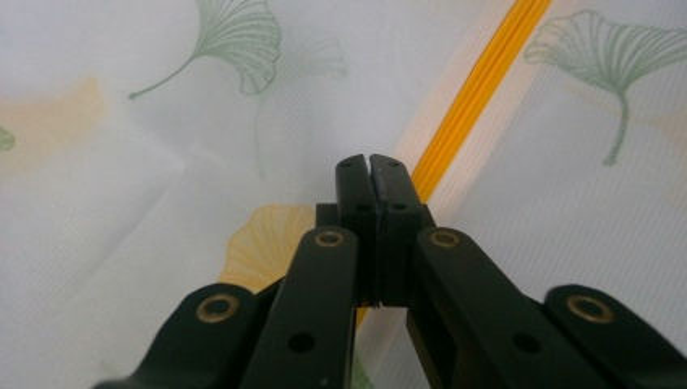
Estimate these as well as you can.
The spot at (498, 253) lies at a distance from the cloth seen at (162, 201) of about 0.107 m.
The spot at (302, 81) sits 0.124 m from the camera.
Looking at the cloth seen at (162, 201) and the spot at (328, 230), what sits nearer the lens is the spot at (328, 230).
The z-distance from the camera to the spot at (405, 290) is 0.081 m.
